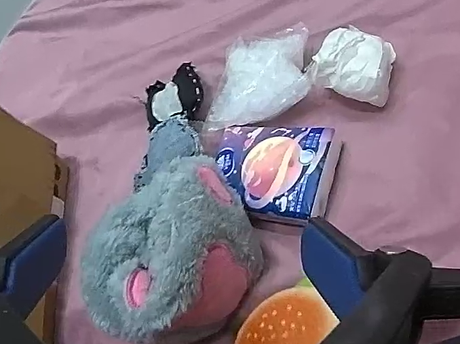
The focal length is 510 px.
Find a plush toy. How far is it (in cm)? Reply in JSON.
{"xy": [174, 259], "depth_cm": 21.7}
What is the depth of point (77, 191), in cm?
39.0
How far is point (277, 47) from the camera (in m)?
0.310
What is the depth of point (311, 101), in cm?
30.4
